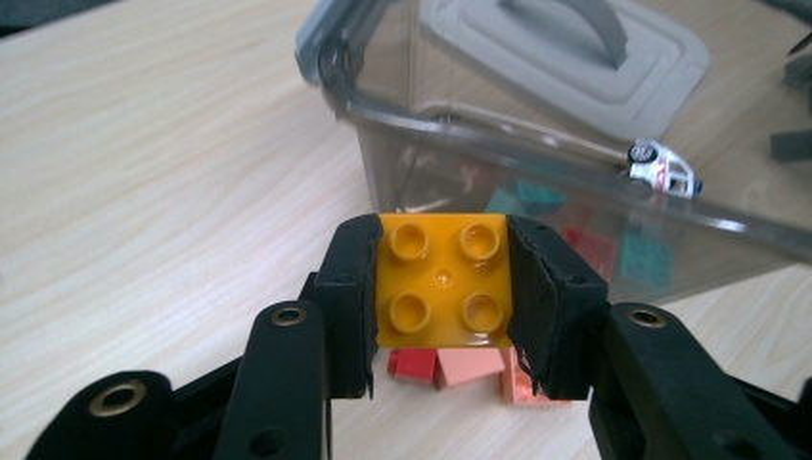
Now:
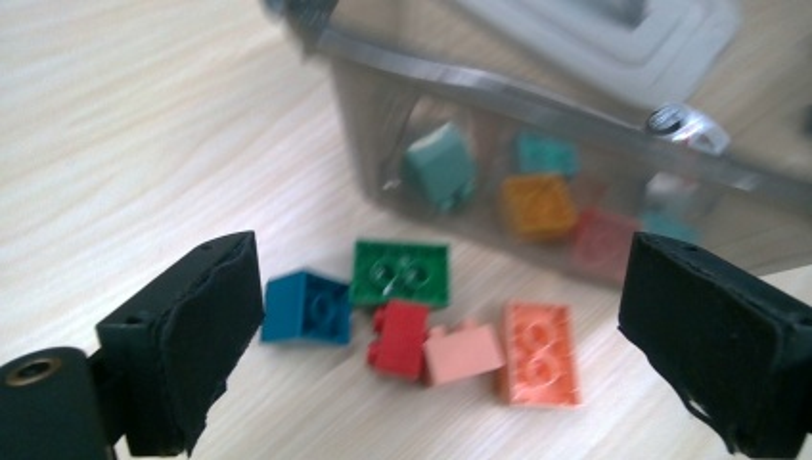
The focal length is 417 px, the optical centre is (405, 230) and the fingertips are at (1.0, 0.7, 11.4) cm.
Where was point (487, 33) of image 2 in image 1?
[484, 77]
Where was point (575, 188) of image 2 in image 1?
[564, 213]
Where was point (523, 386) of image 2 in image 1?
[524, 387]
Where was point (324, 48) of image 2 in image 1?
[351, 112]
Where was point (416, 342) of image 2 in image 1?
[430, 350]
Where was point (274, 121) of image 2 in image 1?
[301, 160]
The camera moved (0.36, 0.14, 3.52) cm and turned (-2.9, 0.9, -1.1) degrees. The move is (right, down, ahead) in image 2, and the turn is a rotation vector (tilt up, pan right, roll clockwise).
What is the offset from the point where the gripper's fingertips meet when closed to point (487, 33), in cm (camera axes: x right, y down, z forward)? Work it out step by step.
In image 1: (484, 77)
Lens distortion: small
Corrected for the turn = (484, 77) rotated by (2.9, -0.9, 1.1) degrees = (482, 55)
Parallax in y = 55 - 33 = 22 px
Pixels from centre = 55 - 230 = -175 px
Depth = (focal length × move down - pixels from centre × move ahead) / parallax = (417 × 0.14 - (-175) × 3.52) / 22 = (58.38 - (-616)) / 22 = 674.38 / 22 = 30.7 cm
Right of the camera = (x - centre x) × depth / focal length = (487 - 405) × 30.7 / 417 = 6.0 cm
Down from the camera = (y - centre y) × depth / focal length = (33 - 230) × 30.7 / 417 = -14.5 cm
Offset = (right, down, depth) - fingertips = (6.0, -14.5, 30.7) - (1.0, 0.7, 11.4) = (5.0, -15.2, 19.3) cm
Would closing now pinch that exact spot? no
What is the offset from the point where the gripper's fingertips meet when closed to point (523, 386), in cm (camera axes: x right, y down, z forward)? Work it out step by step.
In image 1: (524, 387)
Lens distortion: small
Corrected for the turn = (524, 387) rotated by (2.9, -0.9, 1.1) degrees = (512, 365)
Parallax in y = 365 - 386 = -21 px
Pixels from centre = 365 - 230 = 135 px
Depth = (focal length × move down - pixels from centre × move ahead) / parallax = (417 × 0.14 - 135 × 3.52) / (-21) = (58.38 - 475.2) / (-21) = -416.82 / (-21) = 19.8 cm
Right of the camera = (x - centre x) × depth / focal length = (523 - 405) × 19.8 / 417 = 5.6 cm
Down from the camera = (y - centre y) × depth / focal length = (386 - 230) × 19.8 / 417 = 7.4 cm
Offset = (right, down, depth) - fingertips = (5.6, 7.4, 19.8) - (1.0, 0.7, 11.4) = (4.6, 6.7, 8.4) cm
Would closing now pinch that exact spot? no
